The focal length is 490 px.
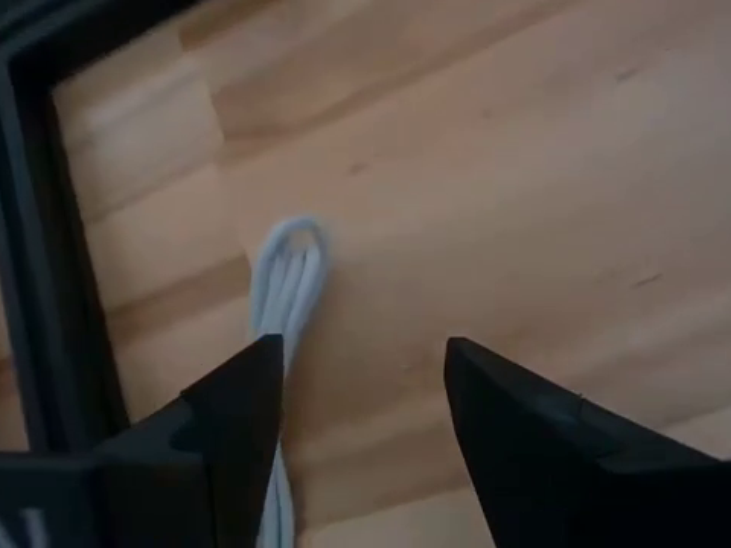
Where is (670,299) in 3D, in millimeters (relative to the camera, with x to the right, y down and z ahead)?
(76, 6, 129)

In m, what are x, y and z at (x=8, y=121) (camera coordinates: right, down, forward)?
(-0.126, -0.054, 0.164)

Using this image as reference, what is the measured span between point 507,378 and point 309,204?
8.8 cm

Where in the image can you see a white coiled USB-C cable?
[288, 277]

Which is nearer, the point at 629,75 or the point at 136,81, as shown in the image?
the point at 629,75

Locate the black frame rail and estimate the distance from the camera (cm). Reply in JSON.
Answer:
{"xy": [19, 261], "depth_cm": 15.5}

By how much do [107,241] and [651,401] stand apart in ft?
0.558

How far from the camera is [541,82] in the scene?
0.145 meters

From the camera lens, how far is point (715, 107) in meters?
0.135

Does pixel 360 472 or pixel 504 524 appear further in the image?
pixel 360 472

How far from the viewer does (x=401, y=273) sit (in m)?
0.143

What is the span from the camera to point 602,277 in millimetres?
133

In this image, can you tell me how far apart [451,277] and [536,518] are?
0.247 ft

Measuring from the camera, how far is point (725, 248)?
129 mm

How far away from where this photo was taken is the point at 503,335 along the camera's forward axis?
0.135 meters

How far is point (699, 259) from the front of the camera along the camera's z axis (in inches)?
5.08

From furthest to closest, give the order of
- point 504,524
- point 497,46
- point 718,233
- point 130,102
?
point 130,102
point 497,46
point 718,233
point 504,524

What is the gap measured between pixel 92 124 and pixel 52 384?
0.312 feet

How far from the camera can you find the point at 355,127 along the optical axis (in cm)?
15.4
